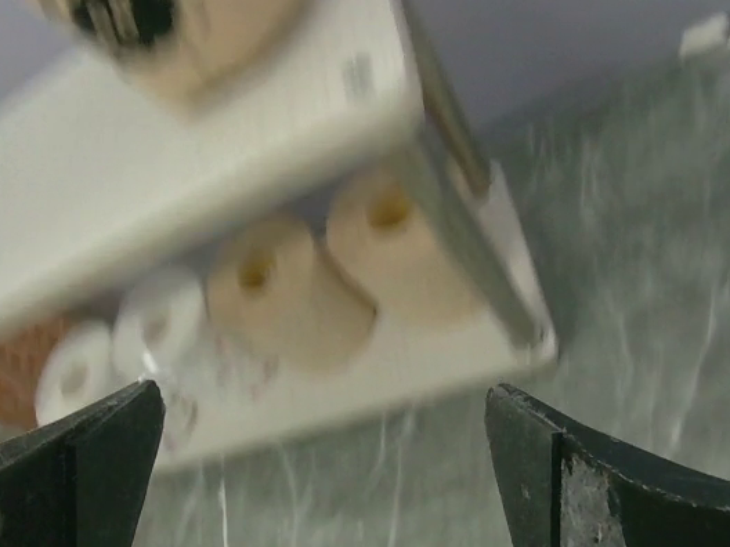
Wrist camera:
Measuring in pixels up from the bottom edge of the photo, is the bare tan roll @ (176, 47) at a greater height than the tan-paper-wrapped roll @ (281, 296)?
yes
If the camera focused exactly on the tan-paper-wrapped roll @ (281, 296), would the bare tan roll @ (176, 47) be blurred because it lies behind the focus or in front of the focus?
in front of the focus
